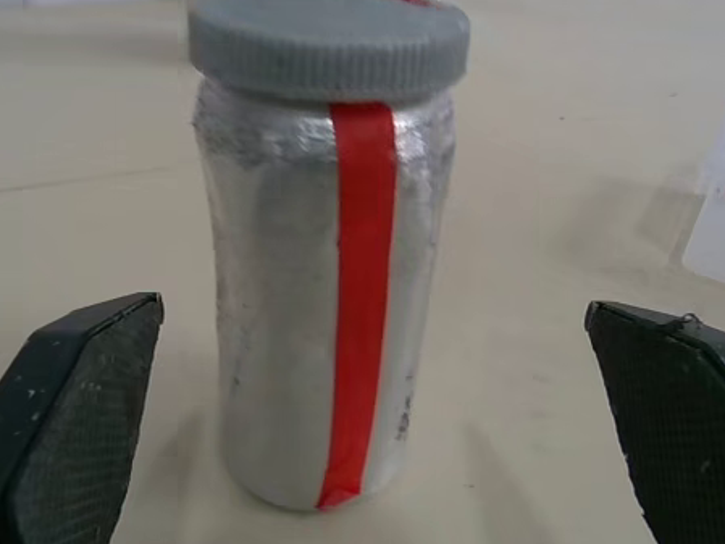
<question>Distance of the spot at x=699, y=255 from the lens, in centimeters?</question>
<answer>25.2cm or so.</answer>
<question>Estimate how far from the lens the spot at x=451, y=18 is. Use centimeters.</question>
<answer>It's 11.9cm away.</answer>
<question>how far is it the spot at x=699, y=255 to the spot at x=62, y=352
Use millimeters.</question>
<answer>approx 246mm</answer>
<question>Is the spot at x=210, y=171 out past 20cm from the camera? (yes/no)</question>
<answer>No.</answer>
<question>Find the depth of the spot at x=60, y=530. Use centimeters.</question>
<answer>It's 6.3cm away.</answer>
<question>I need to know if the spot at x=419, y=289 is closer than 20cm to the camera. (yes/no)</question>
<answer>Yes.</answer>
